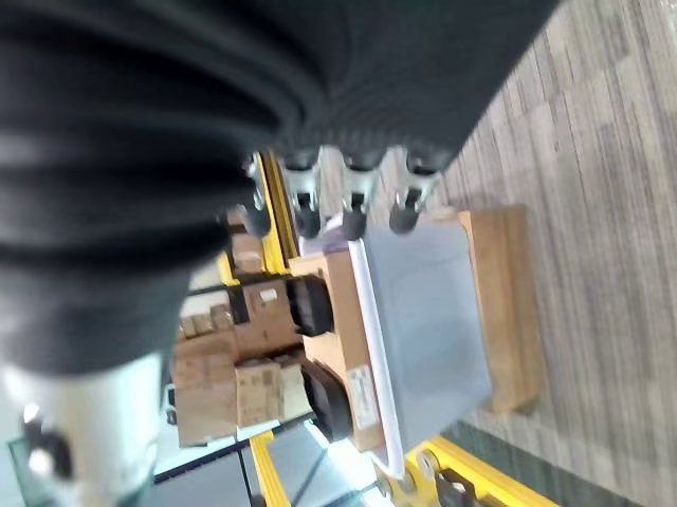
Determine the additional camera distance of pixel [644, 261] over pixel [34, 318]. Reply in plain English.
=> My estimate is 58.5 cm.
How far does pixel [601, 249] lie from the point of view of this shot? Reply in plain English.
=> 71.1 cm or so.
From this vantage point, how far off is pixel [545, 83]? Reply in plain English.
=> Somewhere near 73.2 cm.
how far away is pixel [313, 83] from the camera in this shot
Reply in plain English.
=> Somewhere near 6.8 cm.
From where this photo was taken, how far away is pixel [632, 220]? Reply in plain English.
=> Maybe 65.6 cm.
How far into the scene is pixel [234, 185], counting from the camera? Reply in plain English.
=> The depth is 6.7 cm.
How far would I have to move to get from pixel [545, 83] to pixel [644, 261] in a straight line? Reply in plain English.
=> 42.6 cm
